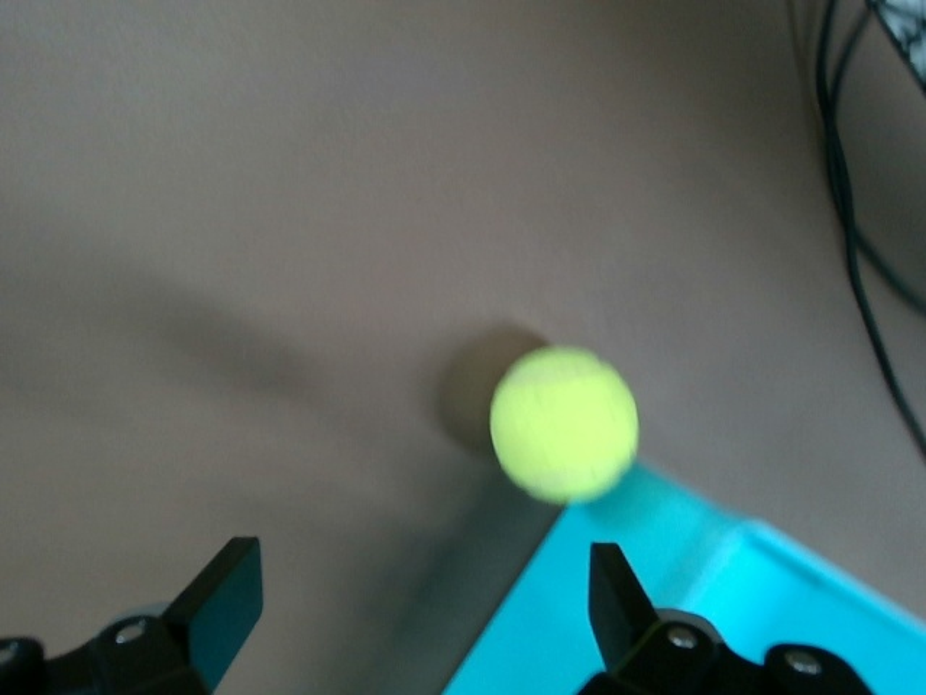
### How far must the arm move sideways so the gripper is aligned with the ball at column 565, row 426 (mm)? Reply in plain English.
The lateral offset of the ball at column 565, row 426 from the gripper fingertips is 53 millimeters right.

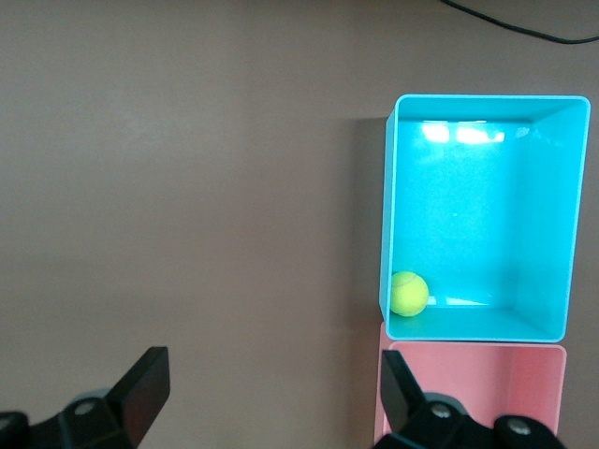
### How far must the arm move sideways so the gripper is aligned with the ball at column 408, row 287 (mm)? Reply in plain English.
The lateral offset of the ball at column 408, row 287 from the gripper fingertips is 170 millimeters right.

